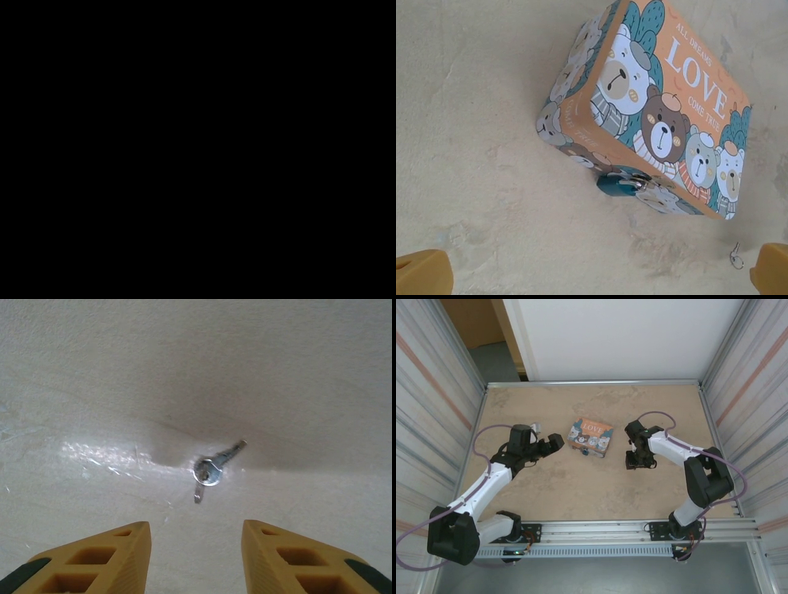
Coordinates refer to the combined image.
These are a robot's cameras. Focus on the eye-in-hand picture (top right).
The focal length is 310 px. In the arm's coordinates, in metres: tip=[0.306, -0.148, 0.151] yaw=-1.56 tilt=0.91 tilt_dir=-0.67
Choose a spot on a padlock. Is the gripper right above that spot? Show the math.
Padlock: at (621, 184)
Spot straight below the gripper: (464, 233)
Gap right in the image ≈ 0.111 m
Gap up in the image ≈ 0.036 m
Image right, in the arm's axes = (cos(yaw), sin(yaw)) = (cos(-1.56), sin(-1.56)) = (0.011, -1.000)
Image up, in the arm's axes = (-sin(yaw), cos(yaw)) = (1.000, 0.011)
Move = gap right × image right + gap up × image up = 0.111 × (0.011, -1.000) + 0.036 × (1.000, 0.011) = (0.037, -0.111) m
New position = tip + move = (0.306, -0.148) + (0.037, -0.111) = (0.343, -0.259) m
Length of the move = √(0.037² + (-0.111)²) = 0.117 m
Lined up (within 0.02 m)? 0.117 ≥ 0.02, so no
